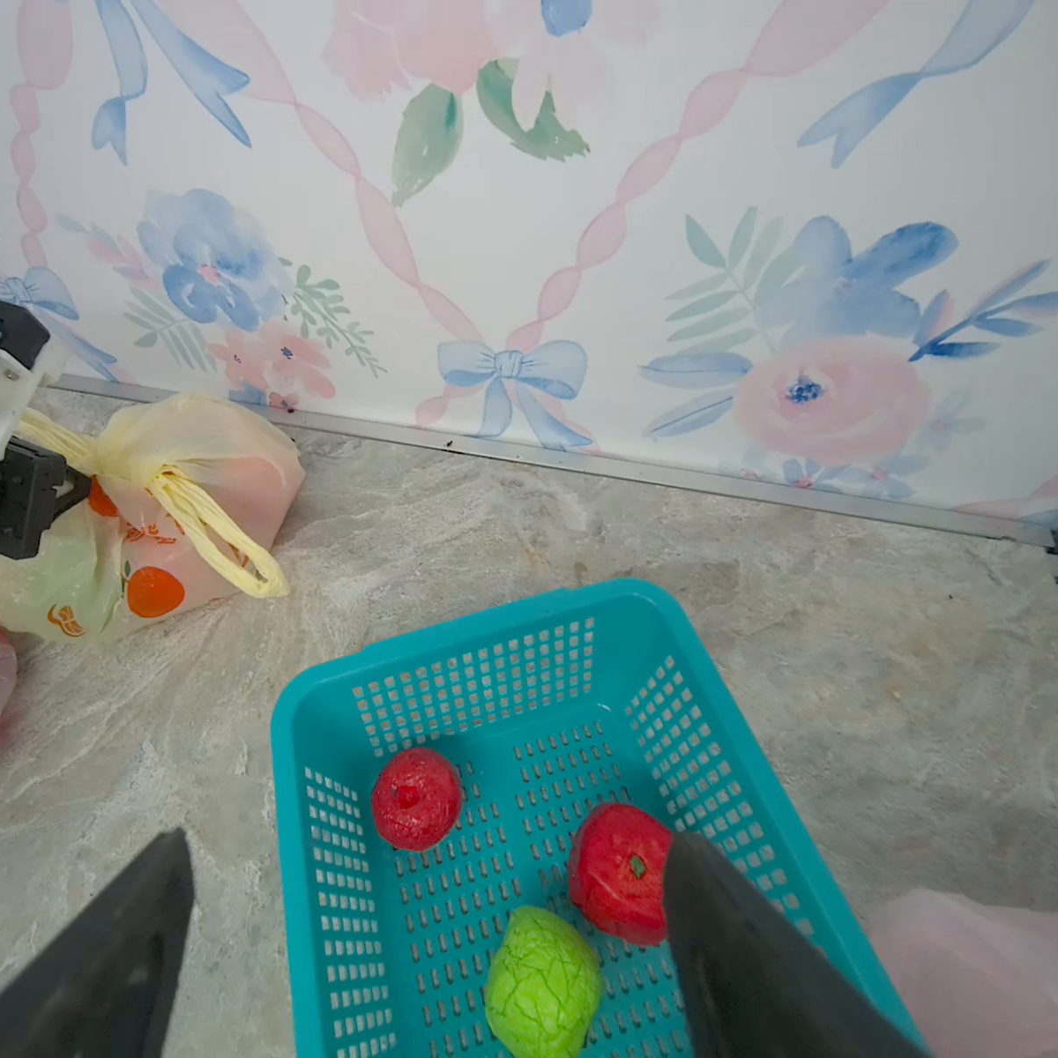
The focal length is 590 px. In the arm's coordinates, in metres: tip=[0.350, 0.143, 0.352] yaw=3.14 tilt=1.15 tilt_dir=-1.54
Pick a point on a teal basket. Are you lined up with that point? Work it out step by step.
Teal basket: at (457, 631)
Going straight down, the gripper lands at: (486, 996)
Gap right in the image: about -0.011 m
Gap up in the image: about 0.177 m
Image right, in the arm's axes = (cos(yaw), sin(yaw)) = (cos(3.14), sin(3.14)) = (-1.000, 0.002)
Image up, in the arm's axes = (-sin(yaw), cos(yaw)) = (-0.002, -1.000)
Move = gap right * image right + gap up * image up = -0.011 * (-1.000, 0.002) + 0.177 * (-0.002, -1.000) = (0.011, -0.177) m
New position = tip + move = (0.350, 0.143) + (0.011, -0.177) = (0.361, -0.034) m
Distance to move = sqrt(0.011^2 + (-0.177)^2) = 0.177 m
Lined up (within 0.02 m)? 0.177 >= 0.02, so no
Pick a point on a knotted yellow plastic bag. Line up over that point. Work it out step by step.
Knotted yellow plastic bag: at (181, 477)
Going straight down, the gripper lands at: (486, 996)
Gap right in the image: about -0.224 m
Gap up in the image: about 0.303 m
Image right, in the arm's axes = (cos(yaw), sin(yaw)) = (cos(3.14), sin(3.14)) = (-1.000, 0.002)
Image up, in the arm's axes = (-sin(yaw), cos(yaw)) = (-0.002, -1.000)
Move = gap right * image right + gap up * image up = -0.224 * (-1.000, 0.002) + 0.303 * (-0.002, -1.000) = (0.223, -0.303) m
New position = tip + move = (0.350, 0.143) + (0.223, -0.303) = (0.573, -0.160) m
Distance to move = sqrt(0.223^2 + (-0.303)^2) = 0.376 m
Lined up already (within 0.02 m)? 0.376 >= 0.02, so no
